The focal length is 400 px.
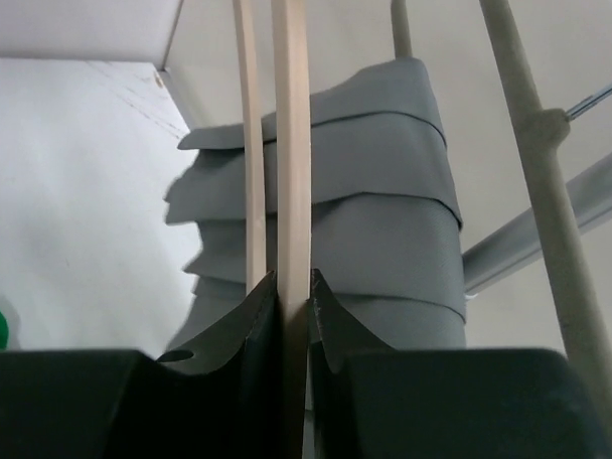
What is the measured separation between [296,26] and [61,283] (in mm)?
535

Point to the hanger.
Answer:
(290, 135)

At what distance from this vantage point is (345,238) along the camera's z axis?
0.608ft

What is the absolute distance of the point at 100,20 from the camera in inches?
27.52

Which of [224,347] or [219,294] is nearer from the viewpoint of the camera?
[224,347]

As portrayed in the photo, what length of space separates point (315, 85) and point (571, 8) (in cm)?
30.8

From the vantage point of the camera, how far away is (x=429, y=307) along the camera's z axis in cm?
16.8

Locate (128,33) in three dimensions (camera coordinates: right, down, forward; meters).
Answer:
(-0.335, -0.369, 0.745)

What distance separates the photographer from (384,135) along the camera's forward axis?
0.642 feet

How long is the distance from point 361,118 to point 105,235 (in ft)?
1.635

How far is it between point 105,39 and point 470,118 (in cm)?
67.7

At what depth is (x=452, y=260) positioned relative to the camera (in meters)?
0.175

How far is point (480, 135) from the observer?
394 millimetres

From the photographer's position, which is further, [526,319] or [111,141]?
[111,141]

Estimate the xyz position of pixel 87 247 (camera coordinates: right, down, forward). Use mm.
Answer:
(-308, 25, 559)

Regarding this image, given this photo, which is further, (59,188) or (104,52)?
(104,52)

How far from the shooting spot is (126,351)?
1.42 inches

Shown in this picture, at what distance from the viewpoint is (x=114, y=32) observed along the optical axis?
73.0 cm
